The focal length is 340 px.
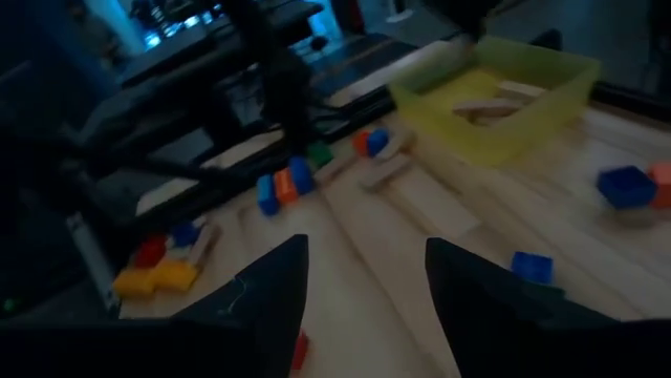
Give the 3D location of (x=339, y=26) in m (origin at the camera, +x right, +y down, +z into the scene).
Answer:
(0.007, -1.695, 3.533)

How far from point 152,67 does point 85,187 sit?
48.1 centimetres

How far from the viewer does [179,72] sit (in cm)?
84.2

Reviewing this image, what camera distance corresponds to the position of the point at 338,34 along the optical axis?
356.9 centimetres

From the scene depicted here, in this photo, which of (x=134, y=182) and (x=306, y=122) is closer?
(x=306, y=122)

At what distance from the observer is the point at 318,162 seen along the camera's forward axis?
56.2cm

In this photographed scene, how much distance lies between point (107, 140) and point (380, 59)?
2330 millimetres

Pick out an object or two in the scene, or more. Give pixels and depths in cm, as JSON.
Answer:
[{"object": "yellow tray", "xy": [493, 96], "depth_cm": 55.3}, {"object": "wooden table", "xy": [388, 225], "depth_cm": 43.2}]

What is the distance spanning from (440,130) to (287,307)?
46.2 cm

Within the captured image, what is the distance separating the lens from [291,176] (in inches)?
21.03

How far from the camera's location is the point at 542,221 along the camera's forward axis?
36.1 centimetres

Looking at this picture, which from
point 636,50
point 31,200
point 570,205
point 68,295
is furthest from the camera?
point 636,50

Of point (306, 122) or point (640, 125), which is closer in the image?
point (640, 125)

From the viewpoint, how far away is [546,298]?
0.067m

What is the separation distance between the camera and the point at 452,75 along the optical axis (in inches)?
25.22

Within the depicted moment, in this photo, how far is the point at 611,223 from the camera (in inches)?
13.10

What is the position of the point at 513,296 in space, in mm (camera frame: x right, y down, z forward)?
(35, 21, 67)

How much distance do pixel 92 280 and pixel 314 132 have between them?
416 mm
